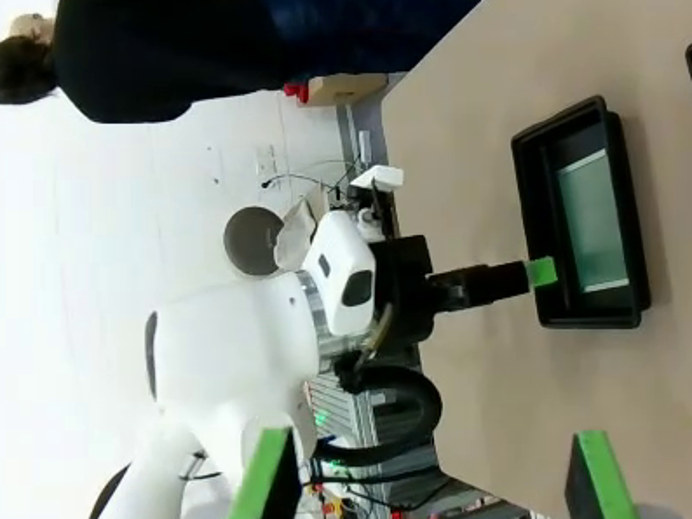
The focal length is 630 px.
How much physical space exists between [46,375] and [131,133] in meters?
1.388

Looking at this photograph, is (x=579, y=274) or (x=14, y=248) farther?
(x=14, y=248)

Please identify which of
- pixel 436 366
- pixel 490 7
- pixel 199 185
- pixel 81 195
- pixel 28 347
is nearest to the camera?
pixel 490 7

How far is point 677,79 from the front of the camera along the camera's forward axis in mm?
409

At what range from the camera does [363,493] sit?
1.850 m

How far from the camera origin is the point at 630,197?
0.466 metres

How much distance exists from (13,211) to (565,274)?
319.2cm

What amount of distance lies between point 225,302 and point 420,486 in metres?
1.784

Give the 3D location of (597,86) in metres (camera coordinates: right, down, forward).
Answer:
(0.215, -0.153, 0.499)

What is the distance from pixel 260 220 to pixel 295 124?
158.8 centimetres

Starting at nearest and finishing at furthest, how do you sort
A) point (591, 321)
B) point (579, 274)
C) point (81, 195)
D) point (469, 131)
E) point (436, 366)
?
point (591, 321) → point (579, 274) → point (469, 131) → point (436, 366) → point (81, 195)

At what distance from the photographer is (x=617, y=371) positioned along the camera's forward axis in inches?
20.38

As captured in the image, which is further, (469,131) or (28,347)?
(28,347)

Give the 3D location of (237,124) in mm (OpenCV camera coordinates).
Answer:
(-638, -781, 3551)

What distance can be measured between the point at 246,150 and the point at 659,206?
128.47 inches

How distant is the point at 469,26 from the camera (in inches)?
27.16

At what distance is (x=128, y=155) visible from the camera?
3.311 meters

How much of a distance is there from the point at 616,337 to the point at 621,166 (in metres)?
0.155

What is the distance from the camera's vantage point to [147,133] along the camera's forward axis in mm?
3367

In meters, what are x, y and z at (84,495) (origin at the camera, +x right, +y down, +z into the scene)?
(-1.392, 1.201, 2.911)

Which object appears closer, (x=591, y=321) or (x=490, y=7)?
(x=591, y=321)

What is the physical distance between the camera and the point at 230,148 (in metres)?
3.517

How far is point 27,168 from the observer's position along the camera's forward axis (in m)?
3.097
